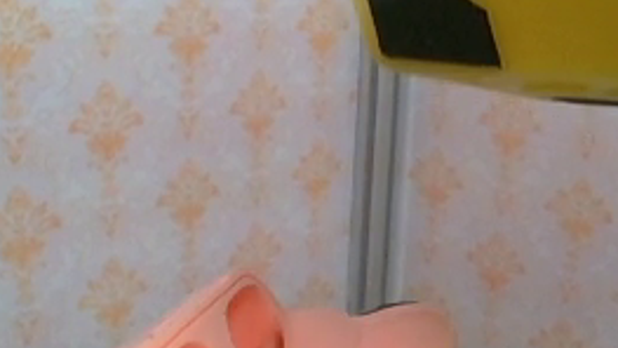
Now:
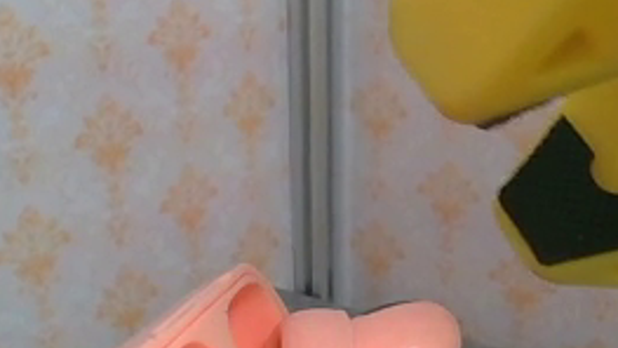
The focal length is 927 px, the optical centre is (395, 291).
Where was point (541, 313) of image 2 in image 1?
out of view
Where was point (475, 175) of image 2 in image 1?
[522, 248]
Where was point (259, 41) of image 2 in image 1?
[330, 111]
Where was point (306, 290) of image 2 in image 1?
hidden
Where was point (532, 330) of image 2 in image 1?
out of view
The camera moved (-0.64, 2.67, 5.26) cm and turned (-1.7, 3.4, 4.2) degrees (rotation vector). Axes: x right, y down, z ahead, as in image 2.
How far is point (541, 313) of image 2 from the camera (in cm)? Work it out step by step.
Match in image 1: out of view, so can't triangulate
Depth ≈ 74.9 cm
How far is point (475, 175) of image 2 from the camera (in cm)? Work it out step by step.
Match in image 1: (522, 248)
Lens distortion: small
Corrected for the turn = (522, 248) rotated by (1.7, -3.4, -4.2) degrees = (462, 214)
Parallax in y = 214 − 175 = 39 px
Pixels from centre = 214 − 291 = -77 px
Depth = (focal length × move down − pixels from centre × move ahead) ÷ parallax = (927 × 2.67 − (-77) × 5.26) ÷ 39 = (2475.09 − (-405.02)) ÷ 39 = 2880.11 ÷ 39 = 73.8 cm
